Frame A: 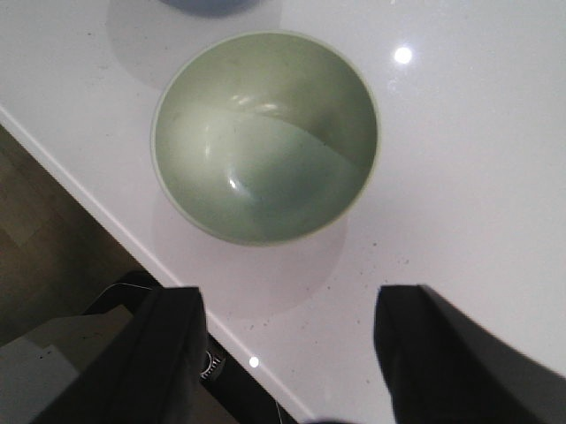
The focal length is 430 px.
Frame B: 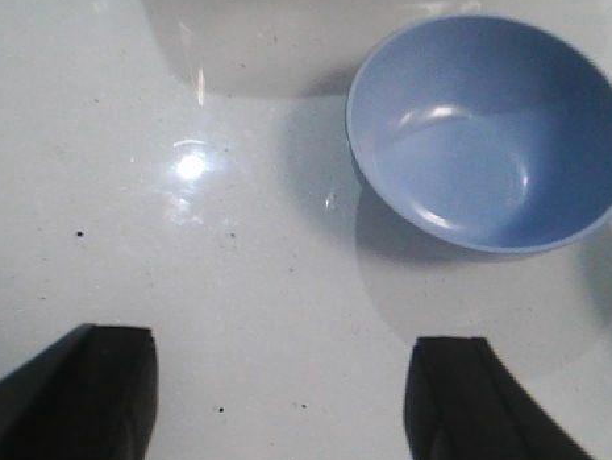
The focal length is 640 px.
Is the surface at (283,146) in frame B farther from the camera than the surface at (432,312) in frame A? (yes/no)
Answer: yes
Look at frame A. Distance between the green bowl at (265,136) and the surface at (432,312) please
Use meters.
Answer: 0.219 meters
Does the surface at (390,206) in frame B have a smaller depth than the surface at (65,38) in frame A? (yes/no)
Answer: yes
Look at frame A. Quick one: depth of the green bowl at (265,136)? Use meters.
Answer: 0.300 meters
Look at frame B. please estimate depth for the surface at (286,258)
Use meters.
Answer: 0.332 meters
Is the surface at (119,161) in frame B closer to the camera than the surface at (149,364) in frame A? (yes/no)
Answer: no
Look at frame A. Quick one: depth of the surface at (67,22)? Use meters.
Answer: 0.344 meters
